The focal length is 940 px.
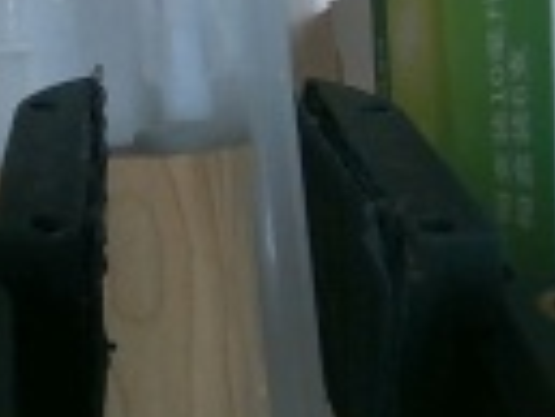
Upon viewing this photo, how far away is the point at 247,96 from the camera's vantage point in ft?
0.250

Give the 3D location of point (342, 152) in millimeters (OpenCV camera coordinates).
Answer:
(6, -5, 90)

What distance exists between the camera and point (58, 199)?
0.078 metres

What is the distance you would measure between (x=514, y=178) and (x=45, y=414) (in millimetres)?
55

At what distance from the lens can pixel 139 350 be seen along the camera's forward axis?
0.185 meters

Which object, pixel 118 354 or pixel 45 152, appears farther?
pixel 118 354

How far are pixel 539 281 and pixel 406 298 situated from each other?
1.1 centimetres

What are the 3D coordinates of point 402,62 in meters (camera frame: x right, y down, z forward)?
(0.017, -0.021, 0.137)

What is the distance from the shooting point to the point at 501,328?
74mm

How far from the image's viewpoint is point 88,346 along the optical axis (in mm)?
76

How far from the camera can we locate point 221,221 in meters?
0.185

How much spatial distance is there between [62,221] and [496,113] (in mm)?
54

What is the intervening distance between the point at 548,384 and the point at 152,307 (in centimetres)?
12.6

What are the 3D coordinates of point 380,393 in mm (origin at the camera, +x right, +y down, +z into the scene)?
(8, 15, 80)

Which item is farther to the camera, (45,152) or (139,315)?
(139,315)

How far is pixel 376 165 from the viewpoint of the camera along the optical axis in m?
0.085

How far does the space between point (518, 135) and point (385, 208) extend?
0.032 m

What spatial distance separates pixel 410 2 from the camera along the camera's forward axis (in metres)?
0.135

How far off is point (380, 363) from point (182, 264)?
109 mm

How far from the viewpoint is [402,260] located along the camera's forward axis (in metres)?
0.076

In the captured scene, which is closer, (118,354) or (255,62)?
(255,62)
